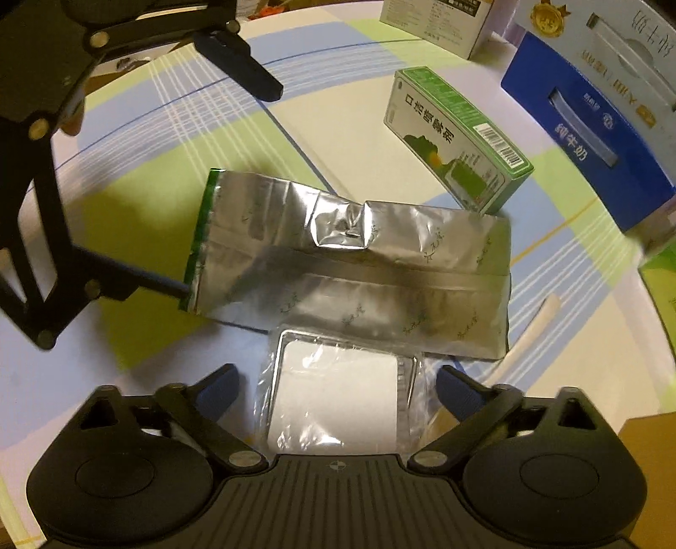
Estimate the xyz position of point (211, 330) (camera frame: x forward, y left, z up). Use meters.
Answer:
(0.166, 0.069, -0.020)

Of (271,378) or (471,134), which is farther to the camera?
(471,134)

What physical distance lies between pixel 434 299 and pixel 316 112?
18.1 cm

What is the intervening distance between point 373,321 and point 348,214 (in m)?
0.051

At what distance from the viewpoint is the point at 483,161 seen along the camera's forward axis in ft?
0.555

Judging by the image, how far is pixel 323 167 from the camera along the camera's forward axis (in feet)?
0.683

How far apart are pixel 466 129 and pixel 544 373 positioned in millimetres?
166

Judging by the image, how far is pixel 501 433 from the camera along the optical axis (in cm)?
7.3

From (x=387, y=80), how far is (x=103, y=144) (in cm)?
27.1

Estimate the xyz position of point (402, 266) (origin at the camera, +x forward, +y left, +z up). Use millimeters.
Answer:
(137, -29, 12)

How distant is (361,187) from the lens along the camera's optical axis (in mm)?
206

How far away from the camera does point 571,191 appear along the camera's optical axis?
0.233 meters

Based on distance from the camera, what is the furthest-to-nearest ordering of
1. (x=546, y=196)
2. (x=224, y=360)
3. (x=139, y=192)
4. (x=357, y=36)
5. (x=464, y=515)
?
(x=357, y=36), (x=546, y=196), (x=139, y=192), (x=224, y=360), (x=464, y=515)

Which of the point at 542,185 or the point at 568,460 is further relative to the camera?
the point at 542,185

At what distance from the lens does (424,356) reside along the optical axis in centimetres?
17.0

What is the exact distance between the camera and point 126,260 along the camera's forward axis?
0.173 metres

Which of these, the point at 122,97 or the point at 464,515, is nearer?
the point at 464,515

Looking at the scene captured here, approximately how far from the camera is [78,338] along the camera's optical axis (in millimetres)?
152

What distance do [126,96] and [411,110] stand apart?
28.0 centimetres

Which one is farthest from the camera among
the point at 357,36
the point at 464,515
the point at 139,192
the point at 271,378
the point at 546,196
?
the point at 357,36

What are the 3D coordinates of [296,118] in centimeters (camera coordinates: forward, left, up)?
(22.3, 3.1, 13.8)

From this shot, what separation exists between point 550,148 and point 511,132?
0.173 feet

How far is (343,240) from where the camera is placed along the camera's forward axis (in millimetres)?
133
